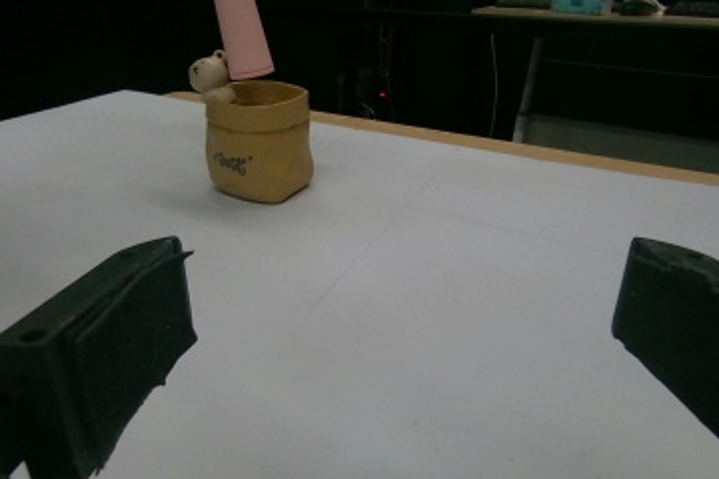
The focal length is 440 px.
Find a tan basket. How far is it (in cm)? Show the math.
Position in the image: (258, 126)
Endpoints: (206, 141), (308, 141)
Size in the image = 308 - 206 = 102 px
Actual size: about 7.6 cm
Depth = focal length * actual size / size in the image = 440 * 7.6 / 102 = 32.8 cm
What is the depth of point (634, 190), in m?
0.357
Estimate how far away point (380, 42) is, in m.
1.921
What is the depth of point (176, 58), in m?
1.402
